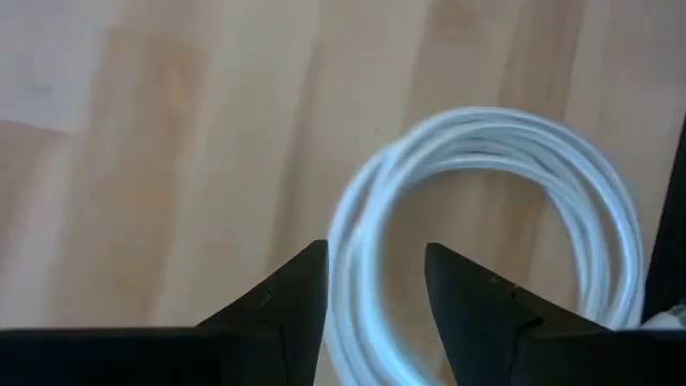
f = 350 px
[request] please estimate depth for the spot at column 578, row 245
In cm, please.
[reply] The depth is 16.8 cm.
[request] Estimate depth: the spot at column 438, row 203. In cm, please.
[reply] The spot at column 438, row 203 sits about 16.2 cm away.
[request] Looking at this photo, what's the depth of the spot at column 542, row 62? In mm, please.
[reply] Its depth is about 164 mm.
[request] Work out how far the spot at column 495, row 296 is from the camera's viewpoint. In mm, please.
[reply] About 69 mm.
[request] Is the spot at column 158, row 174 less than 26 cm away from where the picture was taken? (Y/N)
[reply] Y
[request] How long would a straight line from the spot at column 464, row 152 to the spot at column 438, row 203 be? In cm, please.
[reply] Somewhere around 2.6 cm.
